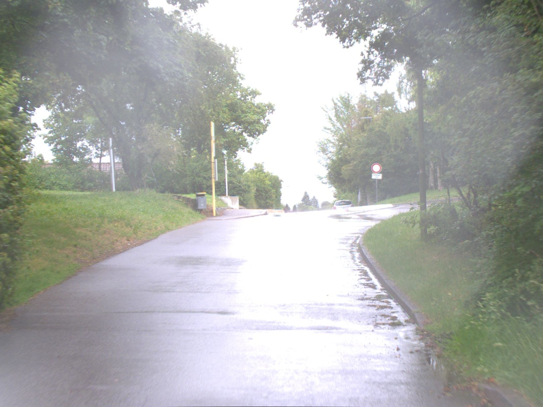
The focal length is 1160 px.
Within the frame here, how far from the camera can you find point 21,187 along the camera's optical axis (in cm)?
1262

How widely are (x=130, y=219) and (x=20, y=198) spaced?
58.5 feet

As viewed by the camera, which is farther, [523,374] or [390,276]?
[390,276]

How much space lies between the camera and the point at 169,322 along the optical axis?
1239 cm

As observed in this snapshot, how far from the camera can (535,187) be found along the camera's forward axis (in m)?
9.79

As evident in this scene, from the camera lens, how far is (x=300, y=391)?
8315 mm

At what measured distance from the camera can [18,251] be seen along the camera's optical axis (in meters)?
11.9

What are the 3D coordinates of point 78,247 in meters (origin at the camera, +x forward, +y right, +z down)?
(22.21, -3.69, 0.84)

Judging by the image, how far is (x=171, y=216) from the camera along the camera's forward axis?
33545 millimetres

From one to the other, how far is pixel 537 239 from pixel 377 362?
251cm

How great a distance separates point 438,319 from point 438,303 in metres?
0.79

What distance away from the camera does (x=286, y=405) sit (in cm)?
801

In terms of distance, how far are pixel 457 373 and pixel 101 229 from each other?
55.3 ft

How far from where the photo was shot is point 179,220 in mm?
33781

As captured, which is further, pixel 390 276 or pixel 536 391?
pixel 390 276

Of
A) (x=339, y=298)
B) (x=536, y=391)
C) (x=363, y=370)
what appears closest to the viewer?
(x=536, y=391)

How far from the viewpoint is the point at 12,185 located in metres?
11.0

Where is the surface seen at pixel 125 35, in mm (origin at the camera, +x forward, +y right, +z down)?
(23746, -2987, -3413)

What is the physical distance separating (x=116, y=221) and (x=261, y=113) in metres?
34.3

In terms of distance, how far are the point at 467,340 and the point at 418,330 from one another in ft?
5.01

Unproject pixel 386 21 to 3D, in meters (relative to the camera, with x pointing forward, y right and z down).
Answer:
(19.59, 1.94, -3.04)

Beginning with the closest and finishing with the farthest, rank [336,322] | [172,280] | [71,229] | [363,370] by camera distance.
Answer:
1. [363,370]
2. [336,322]
3. [172,280]
4. [71,229]

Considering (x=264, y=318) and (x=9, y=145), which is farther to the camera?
(x=264, y=318)
